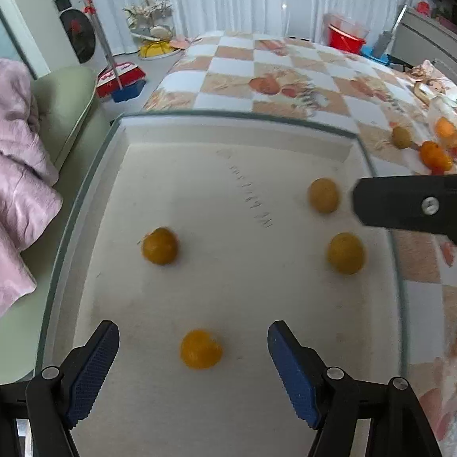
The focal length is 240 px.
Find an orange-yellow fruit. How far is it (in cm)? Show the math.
Location: (200, 349)
Edges: (184, 364), (214, 338)
Apparent span = √((214 - 184)² + (364 - 338)²) = 40 px
Actual span ≈ 2.1 cm
Depth = focal length · actual span / apparent span = 240 · 2.1 / 40 = 12.6 cm
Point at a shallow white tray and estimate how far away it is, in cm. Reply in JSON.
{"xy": [270, 131], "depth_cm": 17.4}
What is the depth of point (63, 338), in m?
0.13
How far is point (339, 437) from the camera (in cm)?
4.3
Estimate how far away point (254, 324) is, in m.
0.14
